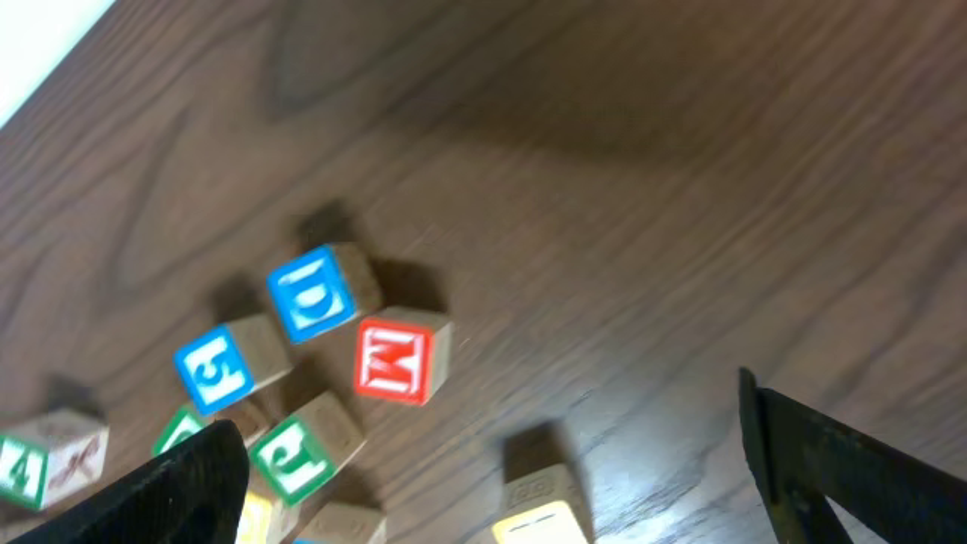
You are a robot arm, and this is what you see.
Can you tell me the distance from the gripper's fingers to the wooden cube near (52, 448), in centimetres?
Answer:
24.5 centimetres
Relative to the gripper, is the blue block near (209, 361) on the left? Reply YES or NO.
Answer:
YES
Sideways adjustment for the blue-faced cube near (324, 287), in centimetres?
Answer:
6.1 centimetres to the left
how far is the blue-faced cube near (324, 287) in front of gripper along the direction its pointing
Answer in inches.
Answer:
3.9 inches
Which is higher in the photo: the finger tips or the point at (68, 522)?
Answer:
the finger tips
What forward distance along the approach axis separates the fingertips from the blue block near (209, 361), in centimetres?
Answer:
9.7 centimetres
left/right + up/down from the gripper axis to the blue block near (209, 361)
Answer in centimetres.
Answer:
11.3 centimetres to the left; 4.9 centimetres down
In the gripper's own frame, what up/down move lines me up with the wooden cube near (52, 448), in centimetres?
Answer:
10.0 centimetres down
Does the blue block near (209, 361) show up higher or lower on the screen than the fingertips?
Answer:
higher
